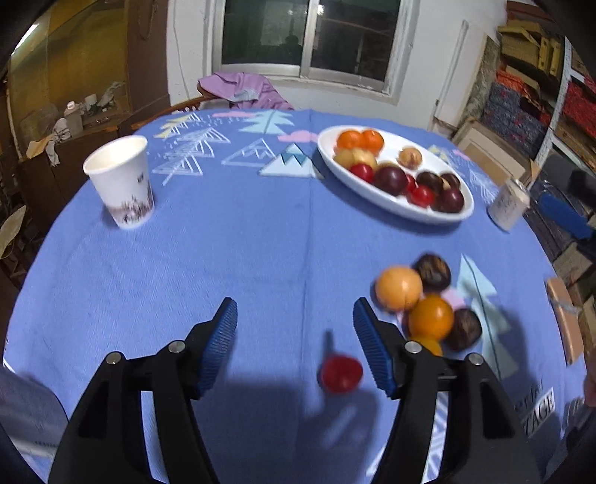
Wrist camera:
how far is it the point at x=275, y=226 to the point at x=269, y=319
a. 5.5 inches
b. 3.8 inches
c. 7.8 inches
b
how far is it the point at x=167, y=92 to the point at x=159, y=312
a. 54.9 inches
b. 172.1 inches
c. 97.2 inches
a
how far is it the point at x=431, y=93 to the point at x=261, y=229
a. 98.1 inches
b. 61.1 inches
b
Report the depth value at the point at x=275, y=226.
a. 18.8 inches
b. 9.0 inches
b
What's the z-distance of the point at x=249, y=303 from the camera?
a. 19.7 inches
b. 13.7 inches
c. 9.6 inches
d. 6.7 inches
d
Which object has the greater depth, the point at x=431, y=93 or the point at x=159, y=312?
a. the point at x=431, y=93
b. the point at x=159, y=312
a
